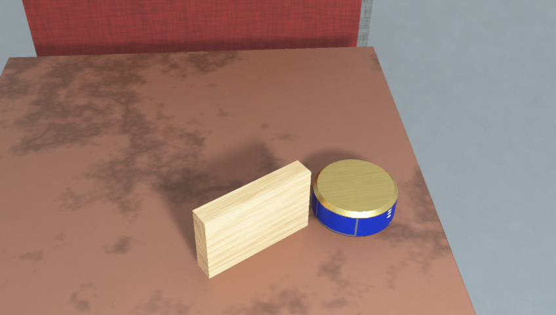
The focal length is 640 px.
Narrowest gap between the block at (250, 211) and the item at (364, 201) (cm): 1.0 cm
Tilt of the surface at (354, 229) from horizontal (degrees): 90°
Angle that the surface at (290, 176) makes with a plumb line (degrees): 90°
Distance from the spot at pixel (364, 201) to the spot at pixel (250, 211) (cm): 11.9 cm
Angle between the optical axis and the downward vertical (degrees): 50°
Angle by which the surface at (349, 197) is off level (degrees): 0°
